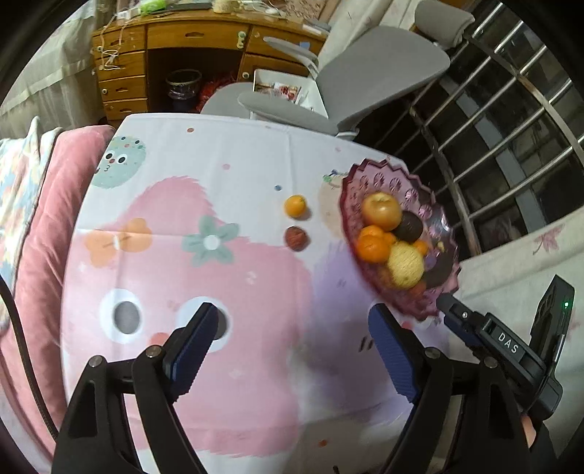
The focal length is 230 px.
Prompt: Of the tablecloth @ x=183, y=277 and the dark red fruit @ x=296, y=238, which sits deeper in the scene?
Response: the dark red fruit

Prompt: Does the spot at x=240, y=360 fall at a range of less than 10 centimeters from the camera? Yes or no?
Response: no

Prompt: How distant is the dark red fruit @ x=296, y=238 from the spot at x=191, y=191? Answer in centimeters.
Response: approx. 16.8 centimeters

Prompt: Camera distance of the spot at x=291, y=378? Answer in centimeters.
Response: approx. 25.2 centimeters

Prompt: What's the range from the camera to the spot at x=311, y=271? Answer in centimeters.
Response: approx. 31.4 centimeters

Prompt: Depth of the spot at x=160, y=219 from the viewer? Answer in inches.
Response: approx. 10.6 inches

